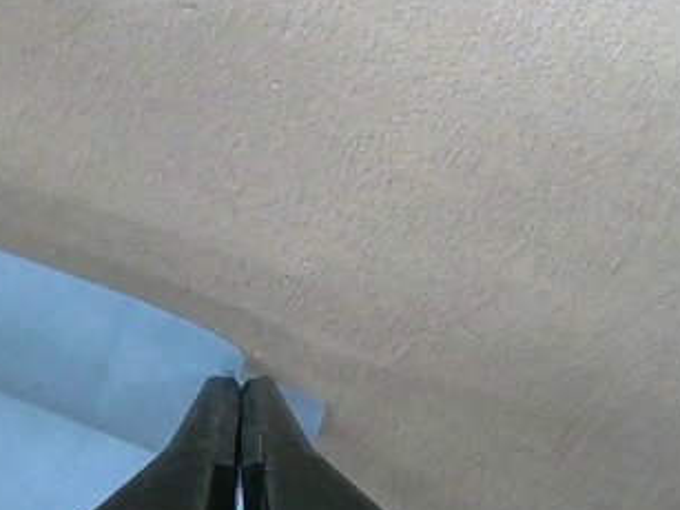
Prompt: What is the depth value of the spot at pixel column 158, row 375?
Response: 15.7 centimetres

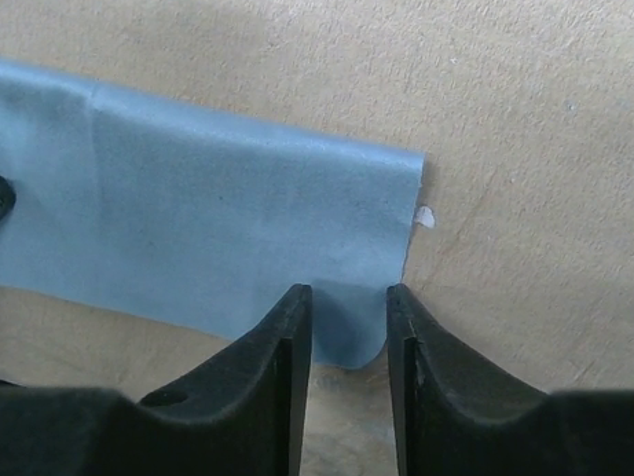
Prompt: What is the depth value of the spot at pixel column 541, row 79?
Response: 12.9 centimetres

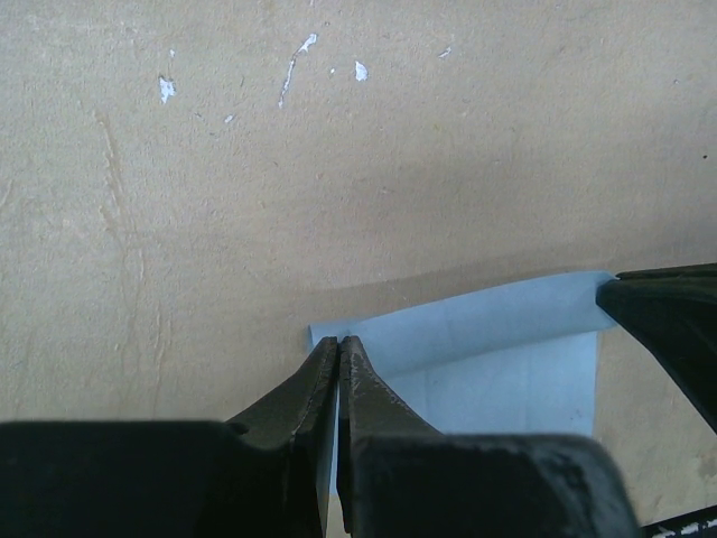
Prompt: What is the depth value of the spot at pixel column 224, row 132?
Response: 15.9 centimetres

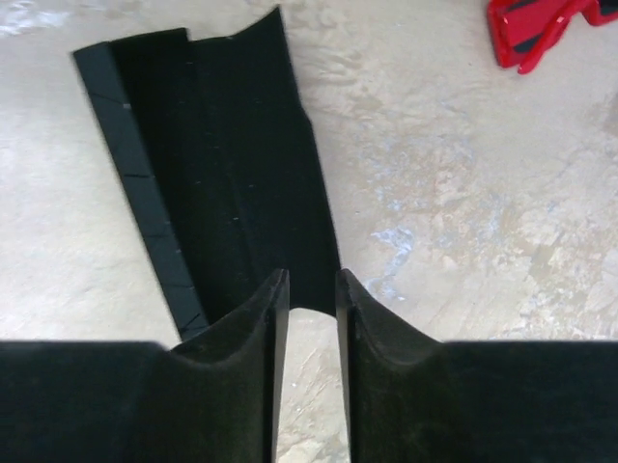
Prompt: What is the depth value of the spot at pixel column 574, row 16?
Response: 26.6 centimetres

